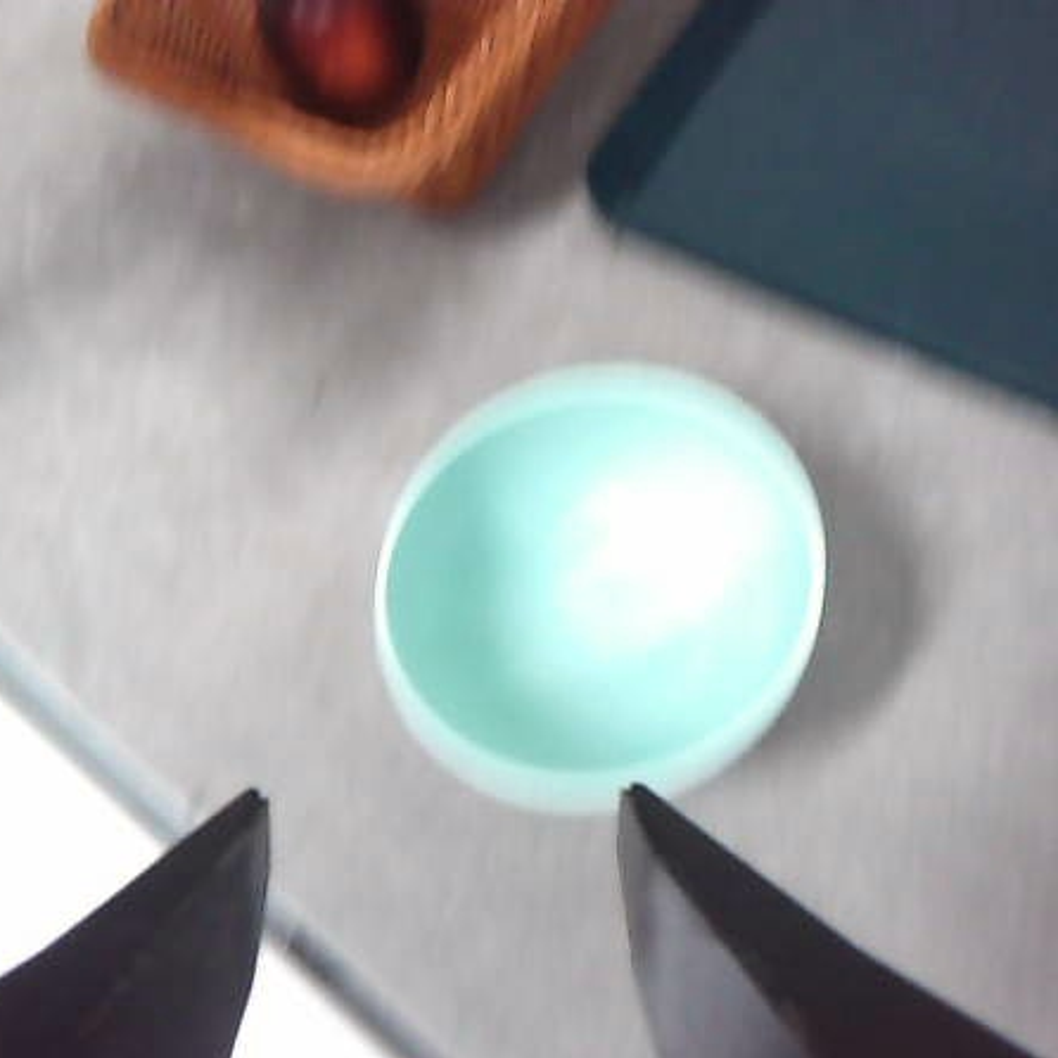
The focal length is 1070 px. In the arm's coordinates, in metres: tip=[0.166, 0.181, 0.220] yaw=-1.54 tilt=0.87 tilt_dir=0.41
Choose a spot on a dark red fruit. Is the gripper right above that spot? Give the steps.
Dark red fruit: pixel (345, 43)
Going straight down, the gripper lands at: (733, 955)
Error right in the image ≈ -0.096 m
Error up in the image ≈ 0.310 m
Image right, in the arm's axes = (cos(yaw), sin(yaw)) = (cos(-1.54), sin(-1.54)) = (0.031, -1.000)
Image up, in the arm's axes = (-sin(yaw), cos(yaw)) = (1.000, 0.031)
Move = error right × image right + error up × image up = -0.096 × (0.031, -1.000) + 0.310 × (1.000, 0.031) = (0.307, 0.106) m
Goal = tip + move = (0.166, 0.181) + (0.307, 0.106) = (0.473, 0.287) m
Length of the move = √(0.307² + 0.106²) = 0.325 m
Lined up (within 0.02 m)? 0.325 ≥ 0.02, so no
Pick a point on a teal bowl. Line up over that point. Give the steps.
Teal bowl: pixel (603, 582)
Going straight down, the gripper lands at: (733, 955)
Error right in the image ≈ -0.028 m
Error up in the image ≈ 0.111 m
Image right, in the arm's axes = (cos(yaw), sin(yaw)) = (cos(-1.54), sin(-1.54)) = (0.031, -1.000)
Image up, in the arm's axes = (-sin(yaw), cos(yaw)) = (1.000, 0.031)
Move = error right × image right + error up × image up = -0.028 × (0.031, -1.000) + 0.111 × (1.000, 0.031) = (0.110, 0.031) m
Goal = tip + move = (0.166, 0.181) + (0.110, 0.031) = (0.276, 0.212) m
Length of the move = √(0.110² + 0.031²) = 0.114 m
Lined up already (within 0.02 m)? 0.114 ≥ 0.02, so no
